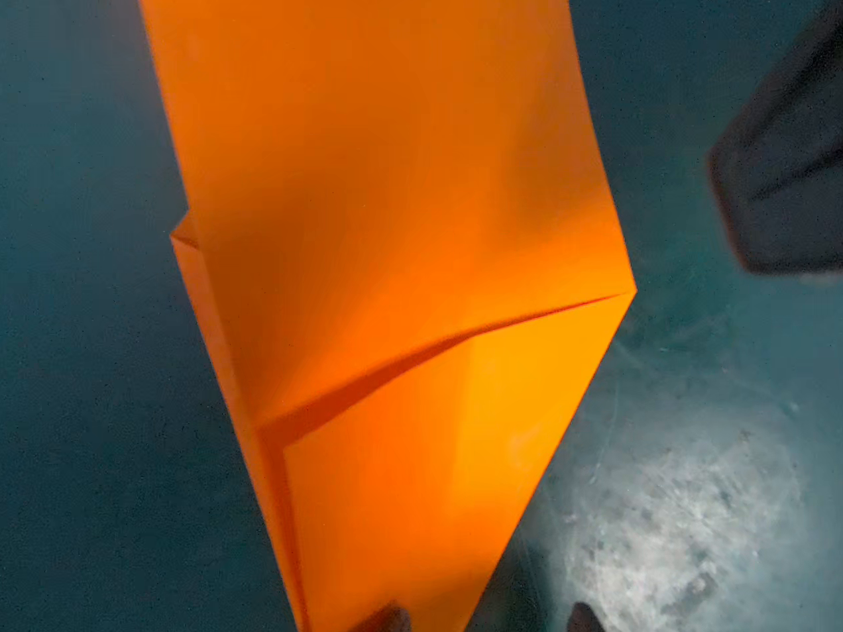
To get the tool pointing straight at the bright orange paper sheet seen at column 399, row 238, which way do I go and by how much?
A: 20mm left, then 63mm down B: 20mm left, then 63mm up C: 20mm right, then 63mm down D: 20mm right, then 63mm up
B
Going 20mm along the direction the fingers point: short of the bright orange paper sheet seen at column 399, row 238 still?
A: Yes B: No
A
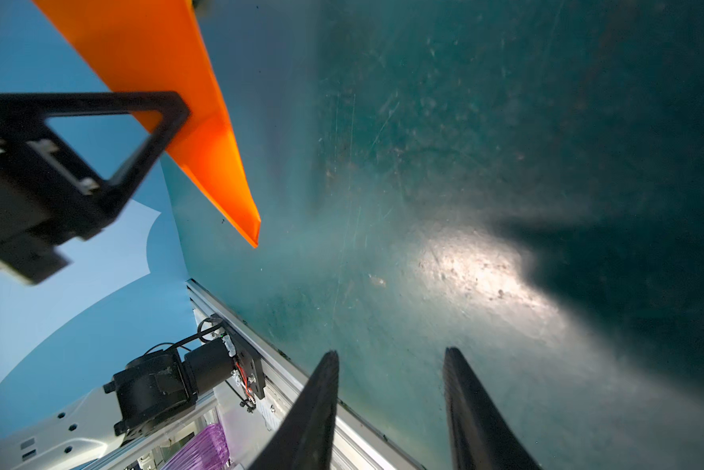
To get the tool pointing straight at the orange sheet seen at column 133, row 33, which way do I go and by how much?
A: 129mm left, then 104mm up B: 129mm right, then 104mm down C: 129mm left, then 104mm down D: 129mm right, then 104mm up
A
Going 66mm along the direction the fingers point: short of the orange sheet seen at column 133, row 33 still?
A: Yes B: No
A
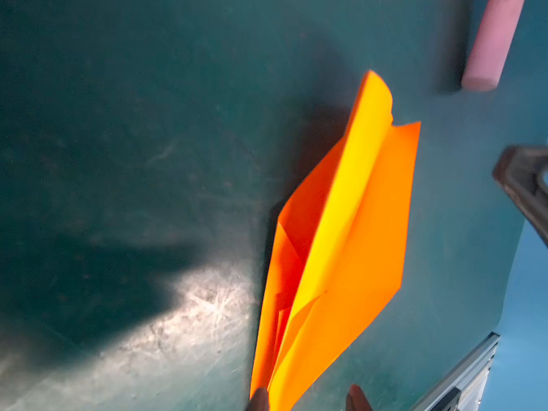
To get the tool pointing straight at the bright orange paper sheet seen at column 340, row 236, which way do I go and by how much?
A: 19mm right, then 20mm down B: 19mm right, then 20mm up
B
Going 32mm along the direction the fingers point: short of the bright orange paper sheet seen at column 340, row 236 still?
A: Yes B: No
A
